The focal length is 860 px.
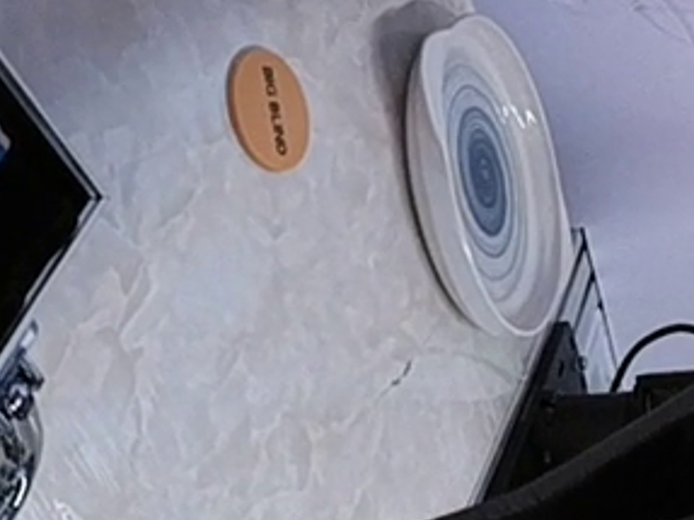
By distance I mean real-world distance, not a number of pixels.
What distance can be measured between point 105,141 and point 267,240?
0.08m

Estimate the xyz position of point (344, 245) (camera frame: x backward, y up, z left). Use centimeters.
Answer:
(-36.5, 0.6, 0.1)

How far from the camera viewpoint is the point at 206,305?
11.14 inches

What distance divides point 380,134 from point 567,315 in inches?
11.41

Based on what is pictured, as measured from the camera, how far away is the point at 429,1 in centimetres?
48.3

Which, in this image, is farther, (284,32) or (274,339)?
(284,32)

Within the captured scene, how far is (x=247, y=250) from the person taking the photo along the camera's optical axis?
12.04 inches

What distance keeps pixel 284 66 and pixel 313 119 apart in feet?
0.09

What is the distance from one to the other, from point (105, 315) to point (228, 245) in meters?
0.07

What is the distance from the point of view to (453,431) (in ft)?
1.44

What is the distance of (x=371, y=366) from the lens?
37.1cm

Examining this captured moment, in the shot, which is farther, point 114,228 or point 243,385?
point 243,385

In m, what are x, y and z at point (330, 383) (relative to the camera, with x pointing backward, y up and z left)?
(-0.342, -0.050, 0.007)

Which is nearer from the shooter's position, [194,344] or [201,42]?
[194,344]

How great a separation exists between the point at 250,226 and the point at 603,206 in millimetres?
441

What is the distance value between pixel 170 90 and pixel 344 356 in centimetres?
13.5

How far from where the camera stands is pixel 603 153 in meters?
0.65

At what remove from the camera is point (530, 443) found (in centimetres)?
50.5

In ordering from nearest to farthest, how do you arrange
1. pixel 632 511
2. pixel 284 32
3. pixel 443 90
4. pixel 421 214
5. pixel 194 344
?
pixel 632 511 → pixel 194 344 → pixel 284 32 → pixel 421 214 → pixel 443 90

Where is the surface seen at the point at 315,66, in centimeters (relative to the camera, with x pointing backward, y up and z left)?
(-36.3, 8.4, 1.3)

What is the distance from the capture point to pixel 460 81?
1.568 ft

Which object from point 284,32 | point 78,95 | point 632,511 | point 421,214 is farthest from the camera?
point 421,214

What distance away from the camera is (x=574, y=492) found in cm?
10.9
